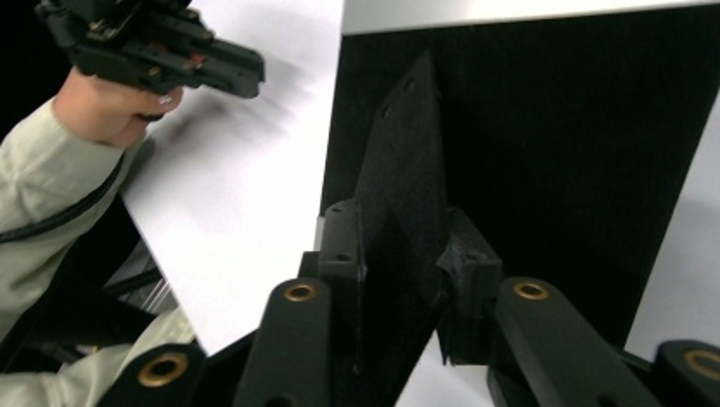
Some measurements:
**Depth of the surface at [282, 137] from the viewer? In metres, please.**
Maybe 0.292 metres.

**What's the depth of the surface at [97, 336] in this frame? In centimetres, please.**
It's roughly 43.6 centimetres from the lens.

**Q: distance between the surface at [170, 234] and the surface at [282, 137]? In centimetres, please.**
I get 13.5 centimetres.

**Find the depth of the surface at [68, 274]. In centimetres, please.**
41.0 centimetres, roughly.

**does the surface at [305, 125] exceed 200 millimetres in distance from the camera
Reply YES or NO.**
YES.

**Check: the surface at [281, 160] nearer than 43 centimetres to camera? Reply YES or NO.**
YES.

